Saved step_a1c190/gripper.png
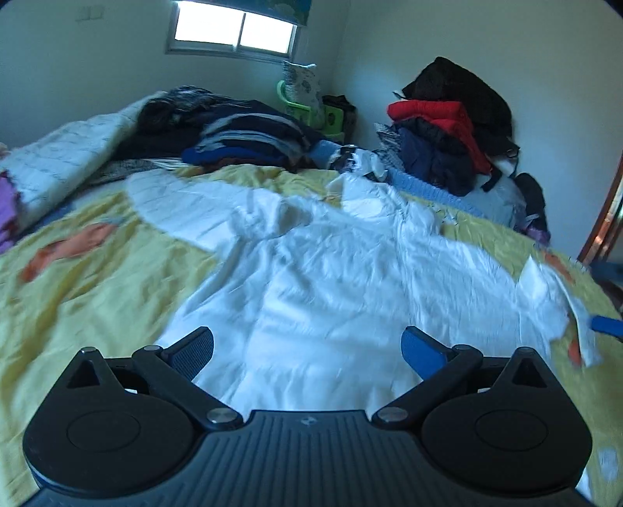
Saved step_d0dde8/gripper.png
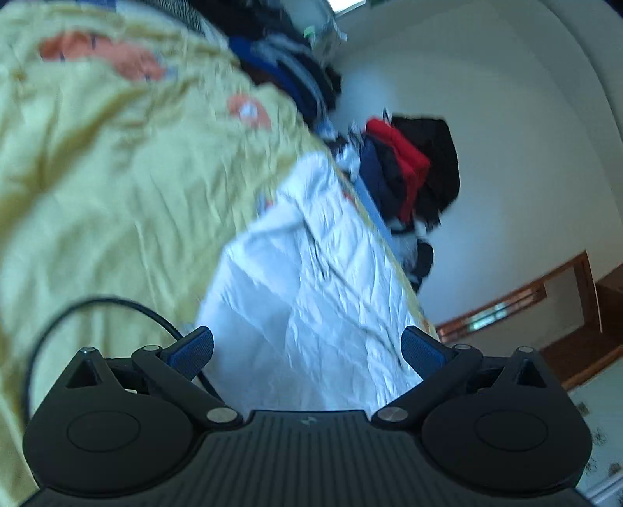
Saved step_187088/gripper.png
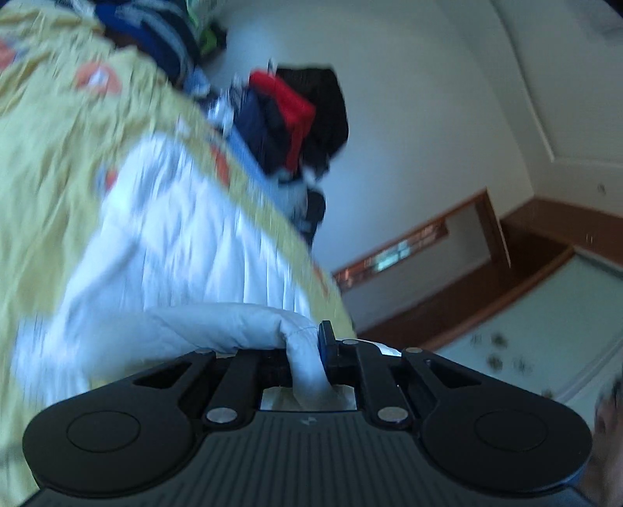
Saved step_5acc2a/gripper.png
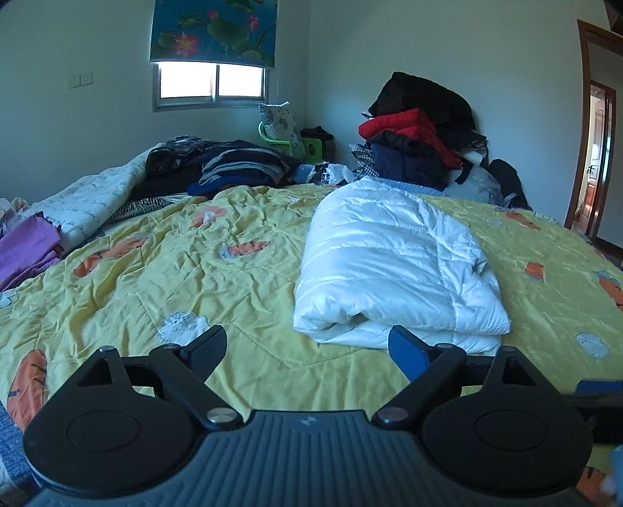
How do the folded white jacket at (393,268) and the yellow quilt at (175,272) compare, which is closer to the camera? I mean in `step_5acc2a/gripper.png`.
The folded white jacket
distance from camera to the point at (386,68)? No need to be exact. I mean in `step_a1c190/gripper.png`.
~82 in
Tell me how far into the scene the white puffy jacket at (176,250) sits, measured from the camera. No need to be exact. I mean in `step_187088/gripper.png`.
~13 in
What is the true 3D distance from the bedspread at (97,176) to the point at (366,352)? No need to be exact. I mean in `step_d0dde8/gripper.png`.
~15 in
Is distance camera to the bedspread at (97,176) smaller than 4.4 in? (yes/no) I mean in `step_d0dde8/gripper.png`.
No
